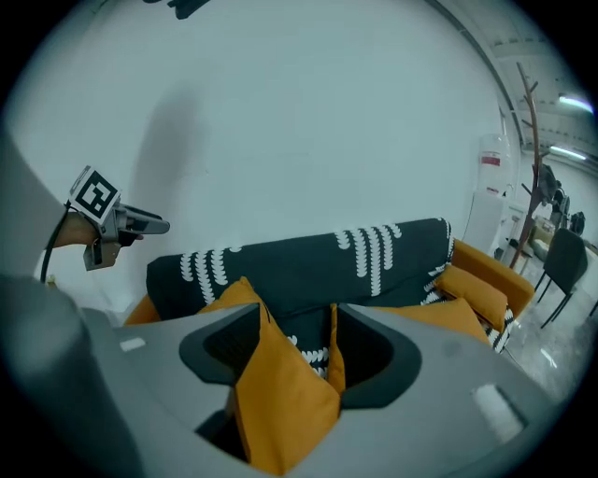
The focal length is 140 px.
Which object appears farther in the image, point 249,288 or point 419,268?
point 419,268

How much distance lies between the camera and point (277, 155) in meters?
0.411

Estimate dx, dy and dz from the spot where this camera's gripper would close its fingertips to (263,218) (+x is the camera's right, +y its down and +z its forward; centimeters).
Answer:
(-11.2, -11.7, 37.4)

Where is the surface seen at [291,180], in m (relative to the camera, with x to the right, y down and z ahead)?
(-0.017, -0.188, 0.449)

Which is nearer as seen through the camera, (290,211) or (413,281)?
(290,211)

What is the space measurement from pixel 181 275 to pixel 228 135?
0.517 metres

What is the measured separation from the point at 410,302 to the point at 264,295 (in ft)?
1.966

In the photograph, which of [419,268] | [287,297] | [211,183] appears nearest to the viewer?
[211,183]

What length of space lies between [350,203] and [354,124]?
29.3cm

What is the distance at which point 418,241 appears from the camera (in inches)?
21.69

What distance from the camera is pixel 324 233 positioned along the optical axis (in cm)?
53.2

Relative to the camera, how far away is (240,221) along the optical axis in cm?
47.1

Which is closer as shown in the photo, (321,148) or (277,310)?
(321,148)

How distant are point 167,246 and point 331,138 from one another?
73.2 cm

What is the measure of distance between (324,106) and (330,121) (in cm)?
5.6

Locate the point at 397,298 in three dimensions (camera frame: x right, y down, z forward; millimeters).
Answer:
(429, 262, 503)

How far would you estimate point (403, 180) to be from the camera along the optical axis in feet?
1.667

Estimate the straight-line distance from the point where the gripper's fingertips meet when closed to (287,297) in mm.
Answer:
428

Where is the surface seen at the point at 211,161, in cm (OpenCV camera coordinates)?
(-27.4, -24.2, 38.1)

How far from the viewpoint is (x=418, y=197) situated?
1.813 ft

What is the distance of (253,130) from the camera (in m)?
0.368

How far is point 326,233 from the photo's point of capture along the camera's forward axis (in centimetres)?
52.8

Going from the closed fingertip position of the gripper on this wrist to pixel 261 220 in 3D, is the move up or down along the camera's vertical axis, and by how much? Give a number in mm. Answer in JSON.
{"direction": "up", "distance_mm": 110}

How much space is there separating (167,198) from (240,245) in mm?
321

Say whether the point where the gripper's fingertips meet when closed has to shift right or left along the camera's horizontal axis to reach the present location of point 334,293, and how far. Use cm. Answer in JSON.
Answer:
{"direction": "right", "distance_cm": 15.3}

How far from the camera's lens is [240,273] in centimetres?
46.2

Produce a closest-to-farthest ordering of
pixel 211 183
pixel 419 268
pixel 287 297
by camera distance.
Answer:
pixel 211 183 < pixel 287 297 < pixel 419 268
